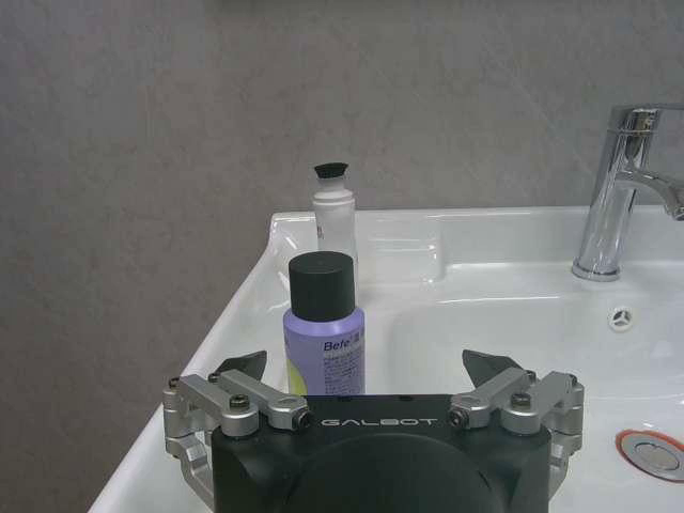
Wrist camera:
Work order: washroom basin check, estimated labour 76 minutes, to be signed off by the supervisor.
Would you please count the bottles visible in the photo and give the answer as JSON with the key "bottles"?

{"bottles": 2}

Depth to the spot at pixel (266, 77), please. Use centimeters.

50.5 cm

The black cap located at (322, 288) vs the chrome tap located at (615, 192): is the first one farther from the camera?

No

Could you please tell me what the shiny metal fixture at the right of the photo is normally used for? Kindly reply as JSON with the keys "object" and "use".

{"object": "tap", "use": "running water into the sink"}

Estimate the real-world distance between the black cap located at (322, 288) and the chrome tap located at (615, 192). Use centimeters.

40.8 cm

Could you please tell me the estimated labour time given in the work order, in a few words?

76 minutes

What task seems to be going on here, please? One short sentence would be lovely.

A gripper seems to be reaching for the purple container by the sink.

